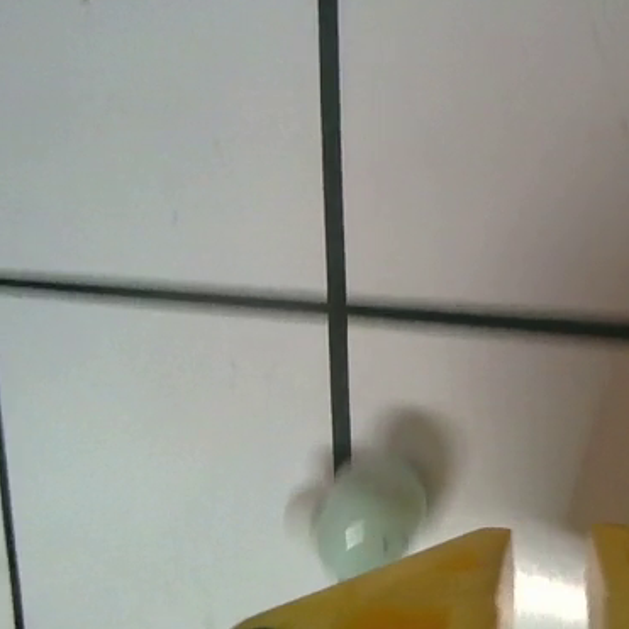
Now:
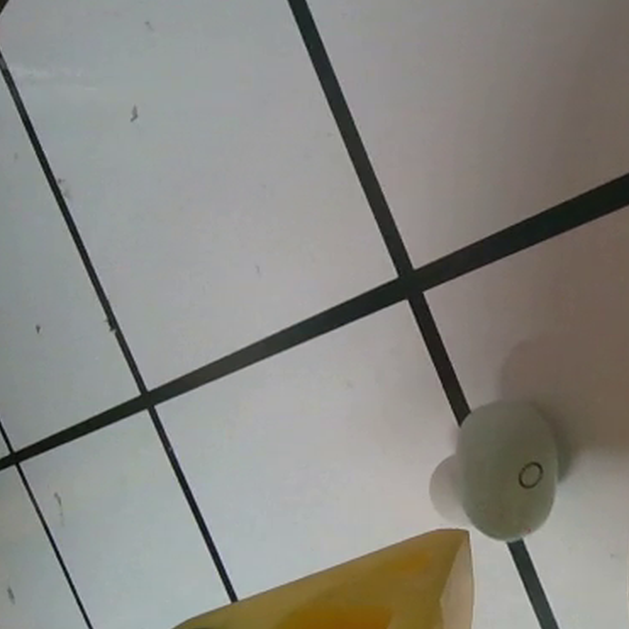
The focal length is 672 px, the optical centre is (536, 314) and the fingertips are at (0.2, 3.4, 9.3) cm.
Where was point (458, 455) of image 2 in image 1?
[328, 494]
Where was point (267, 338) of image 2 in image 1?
[157, 289]
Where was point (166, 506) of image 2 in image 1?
out of view
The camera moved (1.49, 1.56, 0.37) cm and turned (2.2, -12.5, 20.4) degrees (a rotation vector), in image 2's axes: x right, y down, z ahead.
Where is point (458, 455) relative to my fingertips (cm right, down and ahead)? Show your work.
In image 1: (328, 494)
Lens distortion: small
With the camera's turn undone = (328, 494) rotated by (-2.2, 12.5, -20.4) degrees = (554, 550)
Shift in x = 554 - 458 = 96 px
Pixels from centre = 554 - 536 = 18 px
Depth = (focal length · move right - pixels from centre · move ahead) / shift = (672 · 1.49 - 18 · 0.37) / 96 = (1001.28 - 6.66) / 96 = 994.62 / 96 = 10.4 cm
Right of the camera = (x - centre x) · depth / focal length = (458 - 536) · 10.4 / 672 = -1.2 cm
Down from the camera = (y - centre y) · depth / focal length = (455 - 314) · 10.4 / 672 = 2.2 cm
Offset = (right, down, depth) - fingertips = (-1.2, 2.2, 10.4) - (0.2, 3.4, 9.3) = (-1.4, -1.2, 1.1) cm
Between the fingers? maybe
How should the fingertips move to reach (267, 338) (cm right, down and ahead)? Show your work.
In image 1: (157, 289)
Lens distortion: small
With the camera's turn undone = (157, 289) rotated by (-2.2, 12.5, -20.4) degrees = (346, 413)
Shift in x = 346 - 267 = 79 px
Pixels from centre = 346 - 536 = -190 px
Depth = (focal length · move right - pixels from centre · move ahead) / shift = (672 · 1.49 - (-190) · 0.37) / 79 = (1001.28 - (-70.3)) / 79 = 1071.58 / 79 = 13.6 cm
Right of the camera = (x - centre x) · depth / focal length = (267 - 536) · 13.6 / 672 = -5.4 cm
Down from the camera = (y - centre y) · depth / focal length = (338 - 314) · 13.6 / 672 = 0.5 cm
Offset = (right, down, depth) - fingertips = (-5.4, 0.5, 13.6) - (0.2, 3.4, 9.3) = (-5.6, -2.9, 4.3) cm
Between the fingers? no
